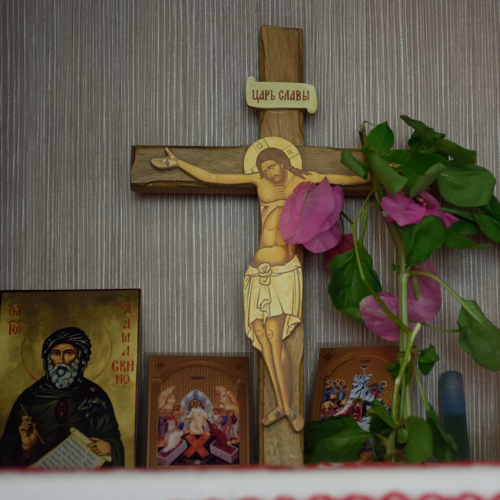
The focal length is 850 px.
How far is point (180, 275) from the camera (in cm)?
51.8
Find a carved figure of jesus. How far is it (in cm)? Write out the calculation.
Pixel: (270, 263)
Opposite edges: (259, 142), (296, 431)
Size in pixels = √((296 − 259)² + (431 − 142)²) = 291 px
Actual size ≈ 16.8 cm
Distance from the camera = focal length × actual size / size in pixels = 850 × 16.8 / 291 = 49.1 cm
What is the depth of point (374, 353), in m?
0.50
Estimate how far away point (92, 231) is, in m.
0.52
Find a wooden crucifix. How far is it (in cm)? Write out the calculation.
Pixel: (273, 252)
Opposite edges: (260, 28), (282, 463)
Size in pixels = √((282 − 260)² + (463 − 28)²) = 436 px
Actual size ≈ 25.3 cm
Distance from the camera = focal length × actual size / size in pixels = 850 × 25.3 / 436 = 49.3 cm
